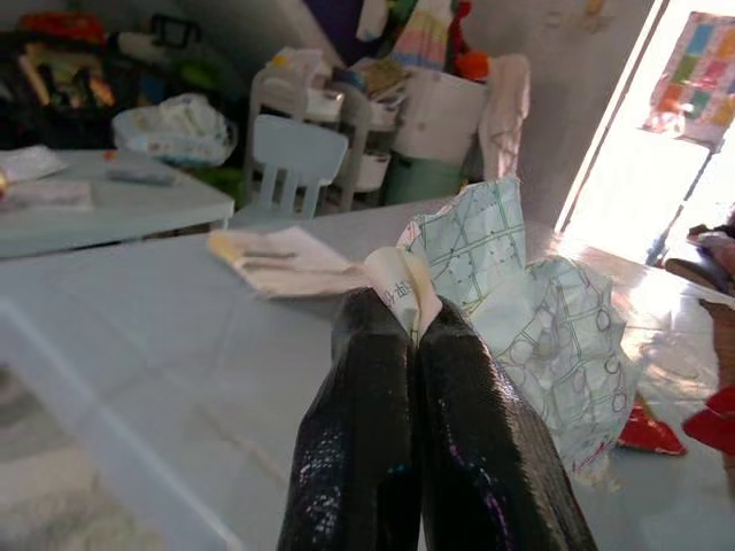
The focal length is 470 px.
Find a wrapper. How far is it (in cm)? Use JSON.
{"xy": [516, 310], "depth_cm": 13.2}
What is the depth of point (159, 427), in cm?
20.7
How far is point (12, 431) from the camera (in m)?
0.989
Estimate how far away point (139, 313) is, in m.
0.279
